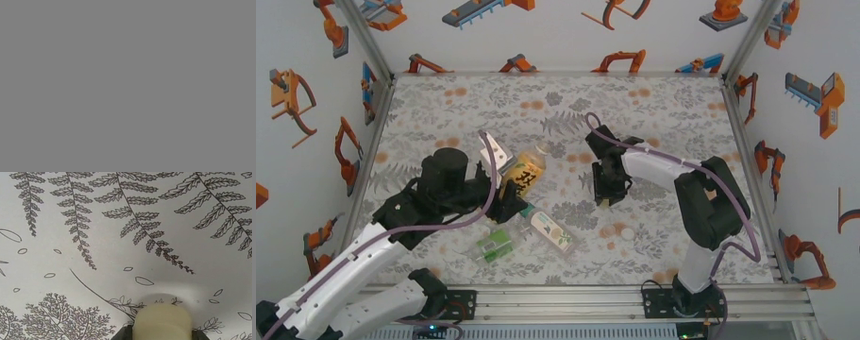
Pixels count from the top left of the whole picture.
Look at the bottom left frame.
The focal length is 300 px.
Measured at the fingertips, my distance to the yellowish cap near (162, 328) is 0.014 metres.
